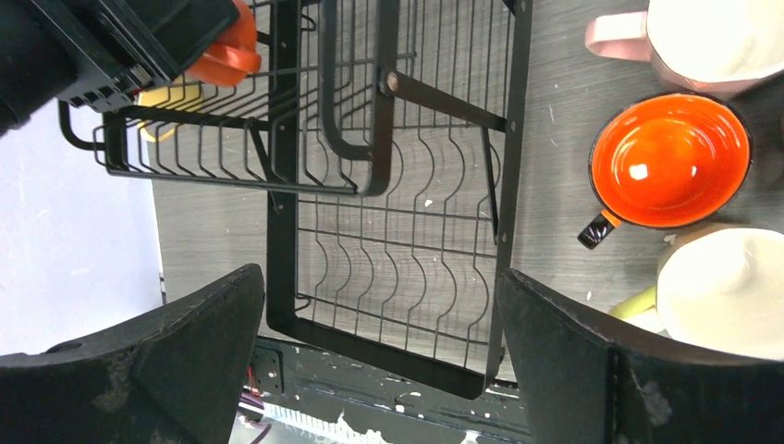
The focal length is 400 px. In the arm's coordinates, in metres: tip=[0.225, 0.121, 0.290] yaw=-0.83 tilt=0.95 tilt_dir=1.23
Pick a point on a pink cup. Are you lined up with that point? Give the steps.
Pink cup: at (711, 37)
Spot straight below the gripper: (544, 228)
Gap right in the image ≈ 0.109 m
Gap up in the image ≈ 0.117 m
Image right, in the arm's axes = (cos(yaw), sin(yaw)) = (cos(-0.83), sin(-0.83)) = (0.675, -0.738)
Image up, in the arm's axes = (-sin(yaw), cos(yaw)) = (0.738, 0.675)
Move = gap right · image right + gap up · image up = 0.109 · (0.675, -0.738) + 0.117 · (0.738, 0.675) = (0.160, -0.001) m
Target = tip + move = (0.225, 0.121) + (0.160, -0.001) = (0.385, 0.120) m
Length of the move = √(0.160² + (-0.001)²) = 0.160 m
Lined up (within 0.02 m)? 0.160 ≥ 0.02, so no
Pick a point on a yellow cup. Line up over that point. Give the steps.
Yellow cup: at (729, 287)
Spot straight below the gripper: (544, 228)
Gap right in the image ≈ 0.138 m
Gap up in the image ≈ -0.037 m
Image right, in the arm's axes = (cos(yaw), sin(yaw)) = (cos(-0.83), sin(-0.83)) = (0.675, -0.738)
Image up, in the arm's axes = (-sin(yaw), cos(yaw)) = (0.738, 0.675)
Move = gap right · image right + gap up · image up = 0.138 · (0.675, -0.738) + (-0.037) · (0.738, 0.675) = (0.066, -0.127) m
Target = tip + move = (0.225, 0.121) + (0.066, -0.127) = (0.291, -0.006) m
Length of the move = √(0.066² + (-0.127)²) = 0.143 m
Lined up before the move (within 0.02 m)? 0.143 ≥ 0.02, so no
